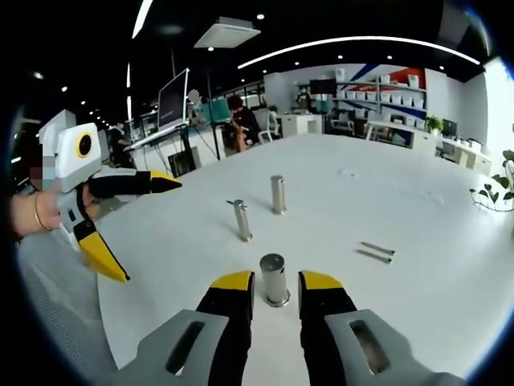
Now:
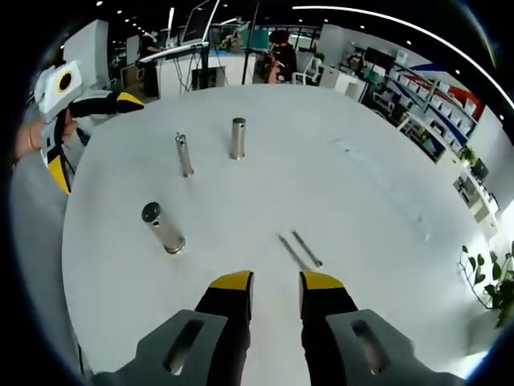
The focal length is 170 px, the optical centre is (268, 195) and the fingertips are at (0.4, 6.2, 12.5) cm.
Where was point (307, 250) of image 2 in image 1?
[380, 249]
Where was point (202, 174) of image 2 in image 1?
[261, 233]
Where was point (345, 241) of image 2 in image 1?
[397, 231]
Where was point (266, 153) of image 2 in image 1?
[300, 200]
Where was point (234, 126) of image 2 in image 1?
[274, 183]
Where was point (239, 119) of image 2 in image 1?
[276, 176]
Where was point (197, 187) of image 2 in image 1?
[263, 245]
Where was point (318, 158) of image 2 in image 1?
[339, 189]
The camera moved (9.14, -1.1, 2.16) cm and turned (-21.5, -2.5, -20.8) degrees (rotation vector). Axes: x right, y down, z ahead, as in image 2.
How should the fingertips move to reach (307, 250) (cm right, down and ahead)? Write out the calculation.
Match in image 1: (380, 249)
Lens distortion: too large to triangulate
Estimated depth ~ 18.0 cm
Right of the camera ~ 4.4 cm
Down from the camera ~ 6.1 cm
Offset = (right, down, depth) - fingertips = (4.4, 6.1, 18.0) - (0.4, 6.2, 12.5) = (4.0, -0.1, 5.5) cm
Between the fingers? no
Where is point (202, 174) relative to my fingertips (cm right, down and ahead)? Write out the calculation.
Match in image 1: (261, 233)
Lens distortion: small
Corrected for the turn = (261, 233) rotated by (21.5, 2.5, 20.8) degrees = (267, 166)
Shift in x = 267 - 202 = 65 px
Pixels from centre = 267 - 268 = -1 px
Depth = (focal length * move right - pixels from centre * move ahead) / shift = (170 * 9.14 - (-1) * 2.16) / 65 = (1553.8 - (-2.16)) / 65 = 1555.96 / 65 = 23.9 cm
Right of the camera ~ -9.7 cm
Down from the camera ~ -3.2 cm
Offset = (right, down, depth) - fingertips = (-9.7, -3.2, 23.9) - (0.4, 6.2, 12.5) = (-10.1, -9.4, 11.4) cm
Between the fingers? no
